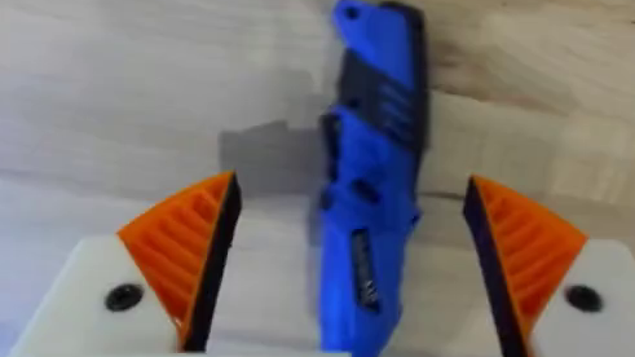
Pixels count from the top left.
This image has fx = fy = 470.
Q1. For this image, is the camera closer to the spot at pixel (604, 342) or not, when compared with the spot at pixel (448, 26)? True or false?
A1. True.

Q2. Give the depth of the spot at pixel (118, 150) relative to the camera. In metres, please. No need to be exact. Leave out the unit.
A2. 0.27

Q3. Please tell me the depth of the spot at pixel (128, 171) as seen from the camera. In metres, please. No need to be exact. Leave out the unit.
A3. 0.28

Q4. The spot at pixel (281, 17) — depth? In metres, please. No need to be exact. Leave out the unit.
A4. 0.25

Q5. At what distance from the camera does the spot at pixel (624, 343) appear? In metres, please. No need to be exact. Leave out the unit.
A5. 0.10

